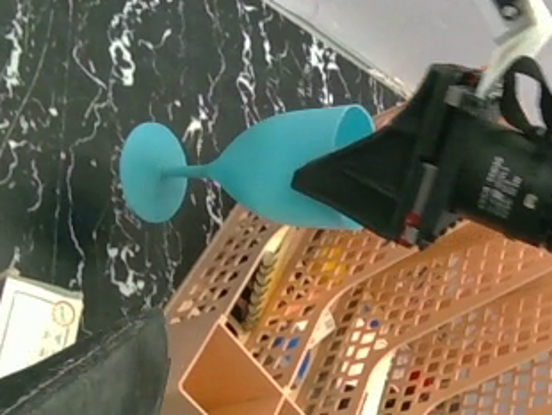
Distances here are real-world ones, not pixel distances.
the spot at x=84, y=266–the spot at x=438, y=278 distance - 33.0 centimetres.
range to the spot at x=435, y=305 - 64.4 centimetres.
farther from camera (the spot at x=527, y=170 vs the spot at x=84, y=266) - The spot at x=84, y=266.
